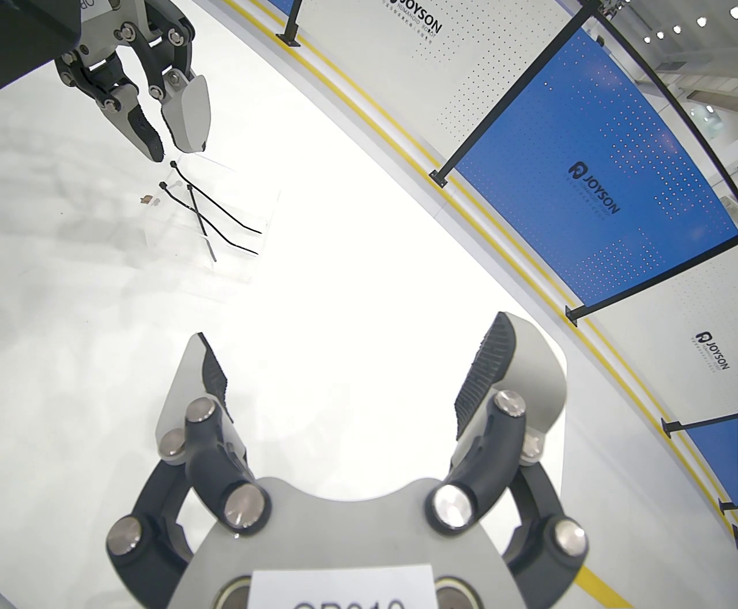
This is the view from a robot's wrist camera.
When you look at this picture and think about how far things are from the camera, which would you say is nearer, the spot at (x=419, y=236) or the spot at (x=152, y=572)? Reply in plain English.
Closer: the spot at (x=152, y=572)
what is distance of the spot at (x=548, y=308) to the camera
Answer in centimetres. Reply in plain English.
Roughly 195 cm.
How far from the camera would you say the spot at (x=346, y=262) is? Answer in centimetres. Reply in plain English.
It's about 34 cm away.
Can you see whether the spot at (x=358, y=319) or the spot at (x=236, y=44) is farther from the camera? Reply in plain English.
the spot at (x=236, y=44)
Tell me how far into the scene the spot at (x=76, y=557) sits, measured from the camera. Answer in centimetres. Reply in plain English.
The depth is 14 cm.
